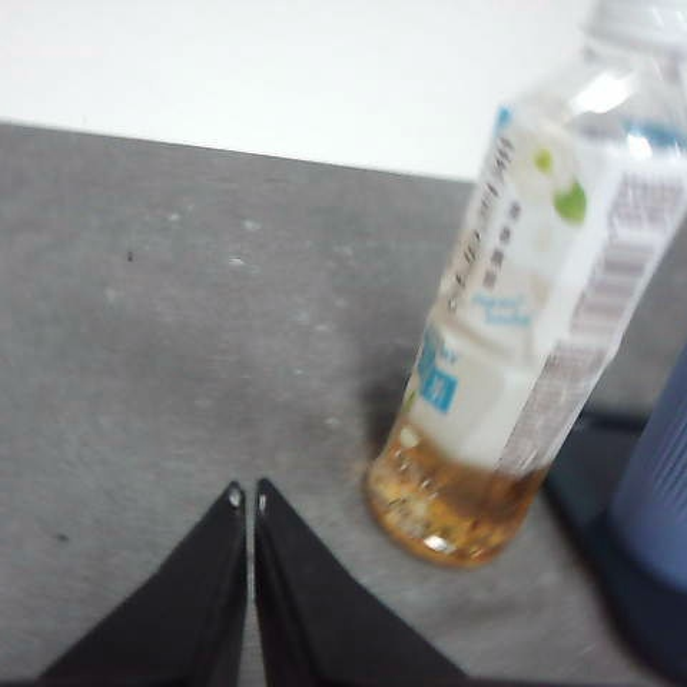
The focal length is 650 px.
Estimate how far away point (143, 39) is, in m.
0.611
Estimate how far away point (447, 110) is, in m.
0.673
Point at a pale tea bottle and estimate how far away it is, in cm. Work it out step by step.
Location: (527, 329)
Edge pixels: (445, 564), (637, 40)
Size in the image = √((637 - 445)² + (564 - 40)²) = 558 px
Real size ≈ 19.5 cm
Distance = focal length × real size / size in the image = 650 × 19.5 / 558 = 22.7 cm
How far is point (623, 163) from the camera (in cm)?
18.2
